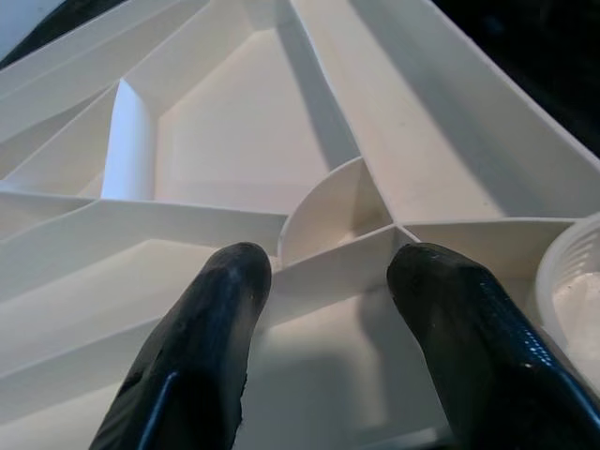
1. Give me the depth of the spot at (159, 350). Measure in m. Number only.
0.061
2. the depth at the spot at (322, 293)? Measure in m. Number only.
0.119
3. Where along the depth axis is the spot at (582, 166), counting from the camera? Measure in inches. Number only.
3.7
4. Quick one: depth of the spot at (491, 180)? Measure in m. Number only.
0.125
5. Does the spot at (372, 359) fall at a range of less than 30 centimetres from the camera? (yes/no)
Yes.
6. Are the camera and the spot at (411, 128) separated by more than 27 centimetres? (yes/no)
No.
